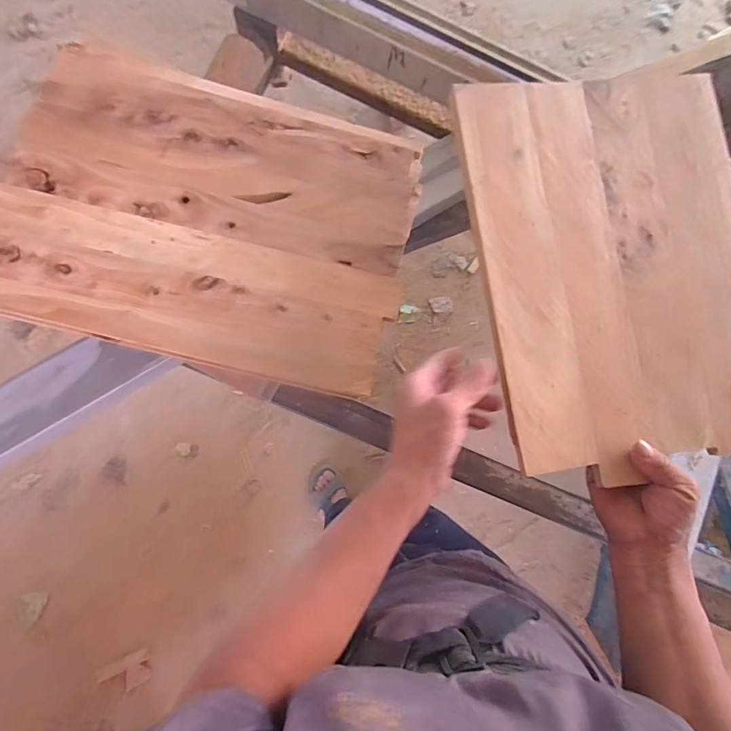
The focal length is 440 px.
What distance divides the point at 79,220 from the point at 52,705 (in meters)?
1.493

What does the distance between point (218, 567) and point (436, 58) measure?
133.9 cm

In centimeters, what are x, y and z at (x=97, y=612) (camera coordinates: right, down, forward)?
(-79.7, 73.9, 128.2)

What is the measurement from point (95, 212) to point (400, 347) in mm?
1068

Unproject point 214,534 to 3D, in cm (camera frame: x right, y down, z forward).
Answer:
(-45.8, 51.7, 131.5)

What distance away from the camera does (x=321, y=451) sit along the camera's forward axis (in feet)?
4.495

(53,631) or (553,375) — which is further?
(53,631)

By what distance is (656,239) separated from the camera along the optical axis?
453mm

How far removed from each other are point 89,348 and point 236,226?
25.0 cm

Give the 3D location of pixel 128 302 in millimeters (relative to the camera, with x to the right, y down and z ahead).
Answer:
(-241, -62, 461)

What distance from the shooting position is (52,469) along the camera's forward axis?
4.268 feet

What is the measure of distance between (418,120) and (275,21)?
23.3 cm

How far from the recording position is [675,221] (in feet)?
1.499

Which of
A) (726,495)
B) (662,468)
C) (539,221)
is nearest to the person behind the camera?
(662,468)

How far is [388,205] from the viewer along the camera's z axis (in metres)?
0.496

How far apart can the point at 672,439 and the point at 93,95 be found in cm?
69.1

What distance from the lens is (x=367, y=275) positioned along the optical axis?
0.482m

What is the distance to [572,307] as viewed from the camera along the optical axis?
0.432 m

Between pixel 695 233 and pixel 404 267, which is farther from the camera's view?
pixel 404 267

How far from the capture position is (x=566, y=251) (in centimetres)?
44.2

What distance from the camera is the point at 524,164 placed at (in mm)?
453

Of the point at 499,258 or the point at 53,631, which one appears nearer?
the point at 499,258

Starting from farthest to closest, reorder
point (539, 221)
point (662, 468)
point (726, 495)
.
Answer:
point (726, 495), point (539, 221), point (662, 468)
